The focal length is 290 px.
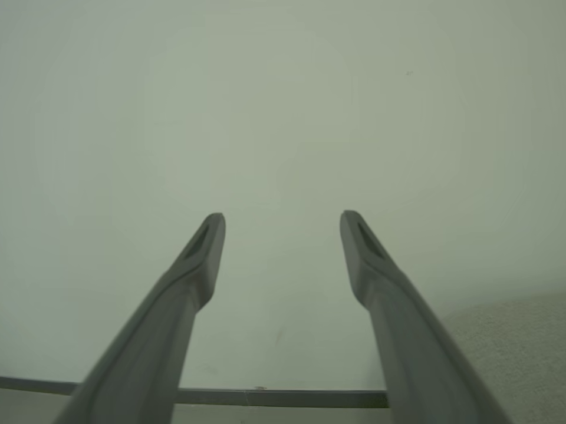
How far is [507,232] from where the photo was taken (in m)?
0.38

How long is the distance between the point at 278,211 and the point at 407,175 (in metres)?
0.17

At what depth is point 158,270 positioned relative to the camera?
492 millimetres

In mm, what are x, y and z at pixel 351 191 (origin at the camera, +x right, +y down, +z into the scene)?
(90, -27, 390)

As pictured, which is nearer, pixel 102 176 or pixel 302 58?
pixel 302 58

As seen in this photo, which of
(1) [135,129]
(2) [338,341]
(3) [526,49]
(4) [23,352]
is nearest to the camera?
(3) [526,49]

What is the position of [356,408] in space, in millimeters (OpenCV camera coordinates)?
(142, 380, 564)

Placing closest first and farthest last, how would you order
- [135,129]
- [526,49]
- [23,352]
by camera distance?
[526,49] < [135,129] < [23,352]

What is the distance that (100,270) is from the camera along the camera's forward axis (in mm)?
512

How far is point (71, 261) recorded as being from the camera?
1.687 ft

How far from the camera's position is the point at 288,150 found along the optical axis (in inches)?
14.91

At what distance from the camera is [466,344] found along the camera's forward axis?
0.939ft

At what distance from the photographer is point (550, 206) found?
0.36 m

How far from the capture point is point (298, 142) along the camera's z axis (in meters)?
0.37

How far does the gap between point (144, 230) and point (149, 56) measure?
260 millimetres

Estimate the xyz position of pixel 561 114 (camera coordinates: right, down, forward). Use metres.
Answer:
(0.303, -0.106, 0.318)

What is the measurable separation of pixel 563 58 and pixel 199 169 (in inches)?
17.02

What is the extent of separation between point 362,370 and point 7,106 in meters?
0.72

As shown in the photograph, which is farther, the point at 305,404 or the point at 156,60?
the point at 305,404

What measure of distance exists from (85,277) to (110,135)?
0.959 ft

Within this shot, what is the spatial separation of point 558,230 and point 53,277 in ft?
2.70

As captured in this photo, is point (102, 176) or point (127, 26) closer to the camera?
point (127, 26)

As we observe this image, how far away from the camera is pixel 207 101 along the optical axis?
14.42 inches
